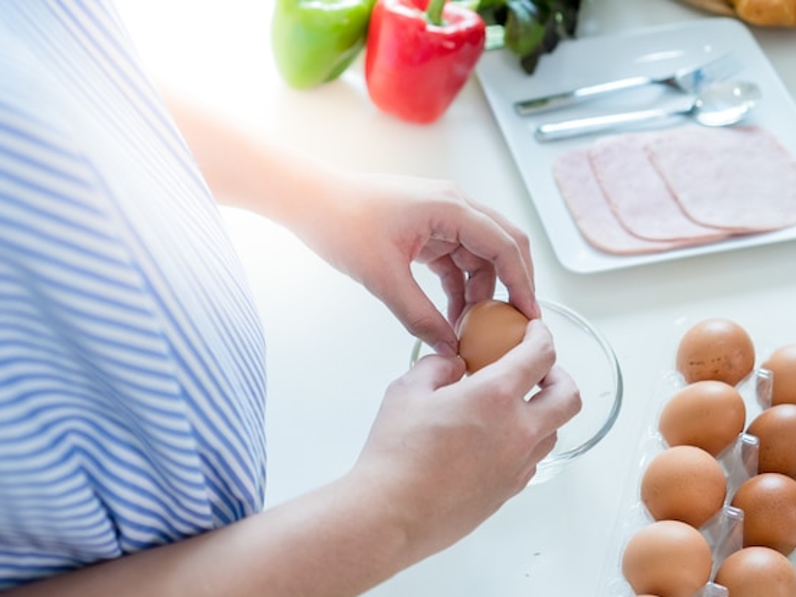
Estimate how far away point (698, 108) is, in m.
1.157
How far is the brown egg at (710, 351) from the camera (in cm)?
86.4
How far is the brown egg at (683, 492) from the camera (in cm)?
76.9
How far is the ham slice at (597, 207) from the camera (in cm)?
105.5
